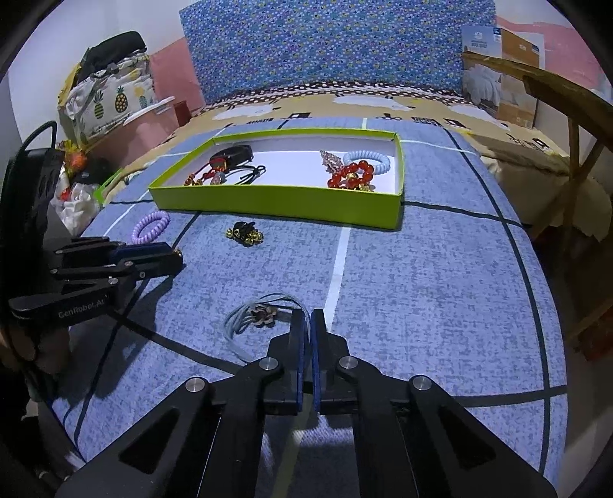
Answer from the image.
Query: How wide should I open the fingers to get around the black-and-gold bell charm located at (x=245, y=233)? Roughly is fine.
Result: Approximately 2 centimetres.
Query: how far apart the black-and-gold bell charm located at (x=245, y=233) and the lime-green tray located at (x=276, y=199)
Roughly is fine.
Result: Approximately 4 centimetres.
